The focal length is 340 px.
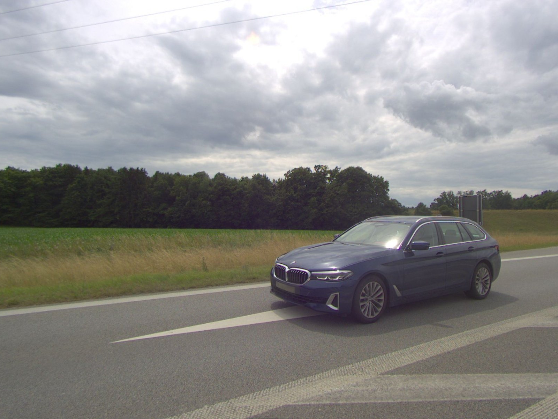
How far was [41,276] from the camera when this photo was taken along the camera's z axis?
8197 mm

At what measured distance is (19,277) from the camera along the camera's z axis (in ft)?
24.8

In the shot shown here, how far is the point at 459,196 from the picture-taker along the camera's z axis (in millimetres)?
19320

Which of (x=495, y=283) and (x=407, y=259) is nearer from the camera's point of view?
(x=407, y=259)

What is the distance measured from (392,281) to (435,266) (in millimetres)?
992

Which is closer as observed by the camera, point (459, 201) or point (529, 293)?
point (529, 293)

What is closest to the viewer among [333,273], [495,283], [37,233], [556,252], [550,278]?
[333,273]

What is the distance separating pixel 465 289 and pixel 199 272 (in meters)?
5.70

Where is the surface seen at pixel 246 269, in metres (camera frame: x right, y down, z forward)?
(-0.84, 1.48, 8.81)

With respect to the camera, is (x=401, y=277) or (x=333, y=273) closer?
(x=401, y=277)

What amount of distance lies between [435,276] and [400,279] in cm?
93

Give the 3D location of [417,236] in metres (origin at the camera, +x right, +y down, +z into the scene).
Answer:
(2.94, 0.56, 7.38)

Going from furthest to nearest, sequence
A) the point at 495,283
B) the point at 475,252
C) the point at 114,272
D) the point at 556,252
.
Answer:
the point at 556,252 → the point at 114,272 → the point at 495,283 → the point at 475,252

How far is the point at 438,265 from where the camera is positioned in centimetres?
575

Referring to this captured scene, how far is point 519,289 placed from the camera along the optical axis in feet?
23.0

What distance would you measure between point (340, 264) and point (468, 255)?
7.97 ft

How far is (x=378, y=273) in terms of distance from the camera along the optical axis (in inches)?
207

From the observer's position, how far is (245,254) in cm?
1349

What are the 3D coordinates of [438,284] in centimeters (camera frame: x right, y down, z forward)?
(273, 124, 594)

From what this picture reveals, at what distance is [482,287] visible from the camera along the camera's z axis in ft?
23.4

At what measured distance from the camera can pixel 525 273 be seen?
29.5 feet

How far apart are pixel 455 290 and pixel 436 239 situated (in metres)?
1.00

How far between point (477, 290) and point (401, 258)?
2.49 meters
